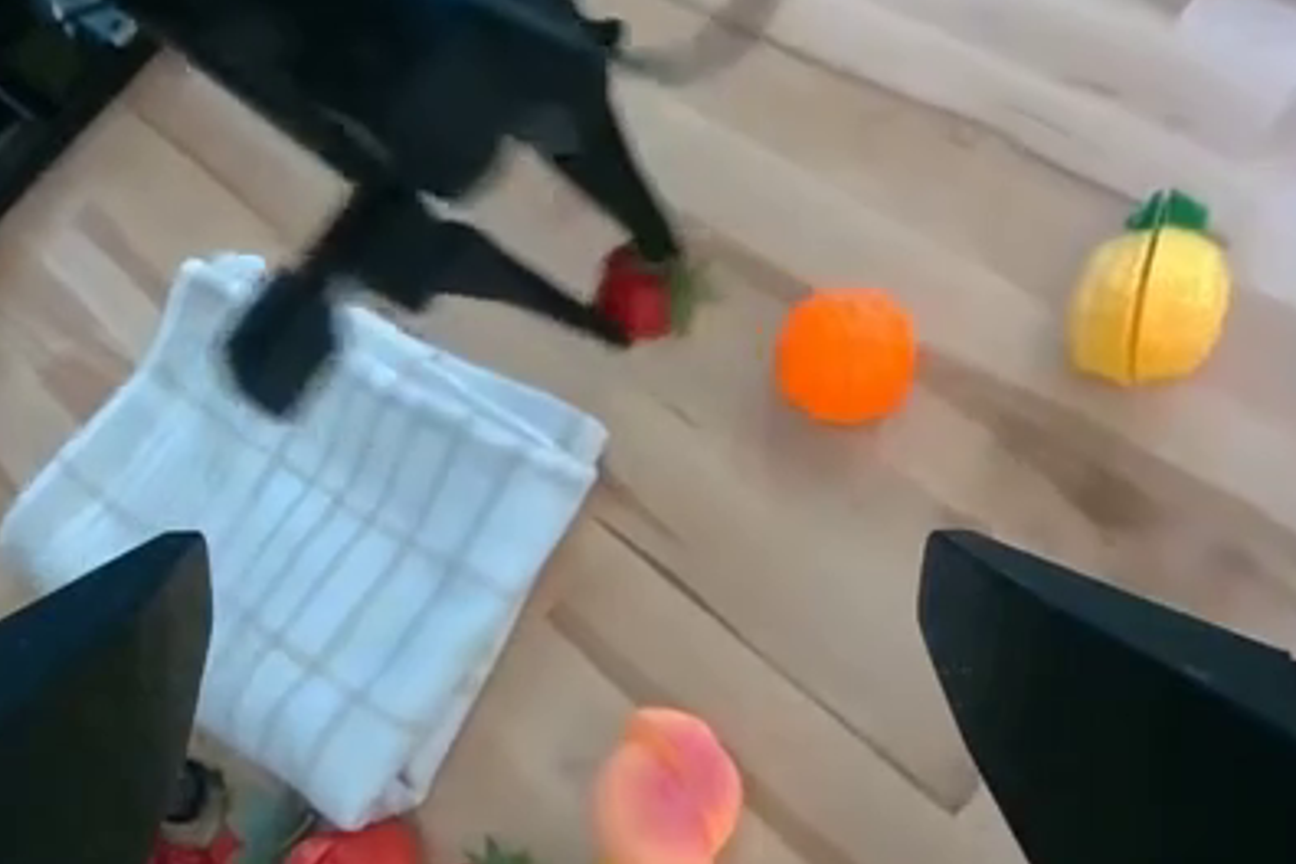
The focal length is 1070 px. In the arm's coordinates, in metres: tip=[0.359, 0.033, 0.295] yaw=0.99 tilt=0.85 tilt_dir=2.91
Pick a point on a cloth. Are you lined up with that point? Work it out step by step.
Cloth: pixel (309, 518)
Where the gripper would land if lowered straight down: (841, 783)
Offset right in the image ≈ -0.201 m
Offset up in the image ≈ 0.107 m
Image right, in the arm's axes = (cos(yaw), sin(yaw)) = (cos(0.99), sin(0.99)) = (0.549, 0.836)
Image up, in the arm's axes = (-sin(yaw), cos(yaw)) = (-0.836, 0.549)
Move = offset right × image right + offset up × image up = -0.201 × (0.549, 0.836) + 0.107 × (-0.836, 0.549) = (-0.200, -0.109) m
Target = tip + move = (0.359, 0.033) + (-0.200, -0.109) = (0.159, -0.076) m
Distance to move = √((-0.200)² + (-0.109)²) = 0.228 m
Lined up (within 0.02 m)? 0.228 ≥ 0.02, so no
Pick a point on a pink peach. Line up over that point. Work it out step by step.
Pink peach: pixel (672, 790)
Where the gripper would land if lowered straight down: (841, 783)
Offset right in the image ≈ -0.051 m
Offset up in the image ≈ -0.003 m
Image right, in the arm's axes = (cos(yaw), sin(yaw)) = (cos(0.99), sin(0.99)) = (0.549, 0.836)
Image up, in the arm's axes = (-sin(yaw), cos(yaw)) = (-0.836, 0.549)
Move = offset right × image right + offset up × image up = -0.051 × (0.549, 0.836) + (-0.003) × (-0.836, 0.549) = (-0.025, -0.044) m
Target = tip + move = (0.359, 0.033) + (-0.025, -0.044) = (0.334, -0.011) m
Distance to move = √((-0.025)² + (-0.044)²) = 0.051 m
Lined up to begin with (within 0.02 m)? 0.051 ≥ 0.02, so no
